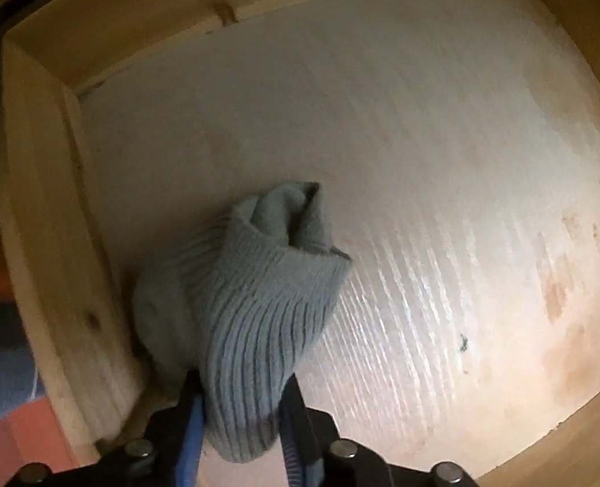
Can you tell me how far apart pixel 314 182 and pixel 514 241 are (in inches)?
3.83

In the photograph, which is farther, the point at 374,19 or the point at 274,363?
the point at 374,19

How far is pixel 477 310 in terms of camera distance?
13.9 centimetres

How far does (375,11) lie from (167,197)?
0.465 ft

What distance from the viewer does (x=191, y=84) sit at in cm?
14.3

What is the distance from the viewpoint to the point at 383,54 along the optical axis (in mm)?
149

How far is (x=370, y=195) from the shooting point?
0.465 ft

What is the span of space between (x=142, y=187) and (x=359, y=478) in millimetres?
132

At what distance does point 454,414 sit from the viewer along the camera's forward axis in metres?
0.133

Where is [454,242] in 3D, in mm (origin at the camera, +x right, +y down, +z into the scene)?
(67, -2, 141)

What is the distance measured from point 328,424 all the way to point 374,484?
0.027m

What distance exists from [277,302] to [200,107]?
9.4cm

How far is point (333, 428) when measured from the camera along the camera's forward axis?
3.35 inches

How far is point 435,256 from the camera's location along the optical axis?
140 millimetres

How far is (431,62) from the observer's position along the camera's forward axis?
0.492ft

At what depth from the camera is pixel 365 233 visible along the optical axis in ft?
0.460

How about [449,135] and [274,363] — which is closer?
[274,363]

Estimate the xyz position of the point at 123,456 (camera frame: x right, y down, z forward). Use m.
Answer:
(-0.039, 0.048, 0.062)

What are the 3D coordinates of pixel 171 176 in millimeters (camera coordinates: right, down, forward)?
(-53, -29, 138)

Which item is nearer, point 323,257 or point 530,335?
point 323,257

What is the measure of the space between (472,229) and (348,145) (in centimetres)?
6.5
